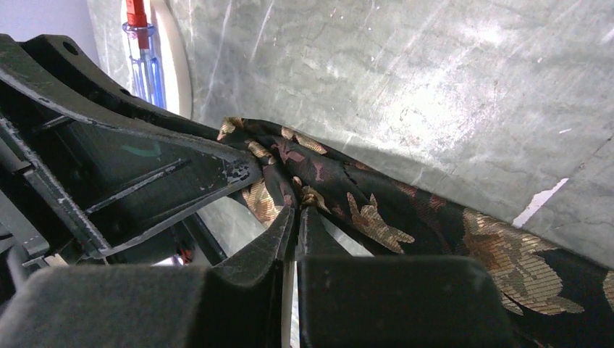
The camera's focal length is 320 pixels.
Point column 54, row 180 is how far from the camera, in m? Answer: 0.130 m.
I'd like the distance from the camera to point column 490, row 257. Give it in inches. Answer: 3.6 in, roughly.
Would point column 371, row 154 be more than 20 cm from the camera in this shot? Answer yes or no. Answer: no
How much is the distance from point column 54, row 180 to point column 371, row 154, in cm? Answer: approx 13.2 cm
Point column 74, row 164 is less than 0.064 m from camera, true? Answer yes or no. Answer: no
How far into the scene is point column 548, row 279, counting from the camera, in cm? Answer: About 8.2 cm.
